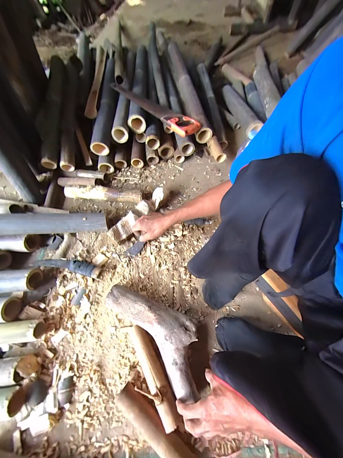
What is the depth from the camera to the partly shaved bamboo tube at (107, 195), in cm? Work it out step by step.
Opposite edges: (63, 190), (141, 196)
True size across the view ≈ 34.9 cm
Size in the image = √((141 - 63)² + (196 - 190)²) = 78 px
Focal length ≈ 160 px
Depth = focal length · true size / size in the image = 160 · 34.9 / 78 = 71.6 cm
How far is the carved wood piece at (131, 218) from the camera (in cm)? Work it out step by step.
Opposite edges: (111, 239), (163, 191)
True size across the view ≈ 28.9 cm
Size in the image = √((163 - 111)² + (239 - 191)²) = 71 px
Depth = focal length · true size / size in the image = 160 · 28.9 / 71 = 65.1 cm
